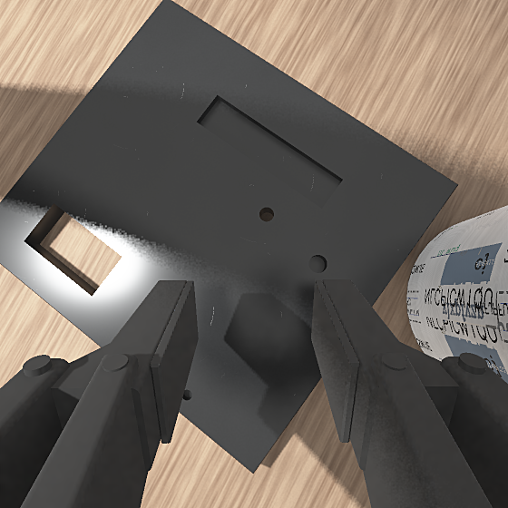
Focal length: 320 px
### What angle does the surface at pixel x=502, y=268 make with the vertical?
0 degrees.

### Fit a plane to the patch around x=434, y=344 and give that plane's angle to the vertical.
0 degrees.

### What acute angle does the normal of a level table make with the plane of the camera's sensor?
83 degrees.

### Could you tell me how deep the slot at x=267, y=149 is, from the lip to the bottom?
3 millimeters.

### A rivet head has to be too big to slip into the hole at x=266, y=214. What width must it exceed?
6 millimeters.

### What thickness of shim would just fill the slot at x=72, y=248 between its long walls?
21 millimeters.

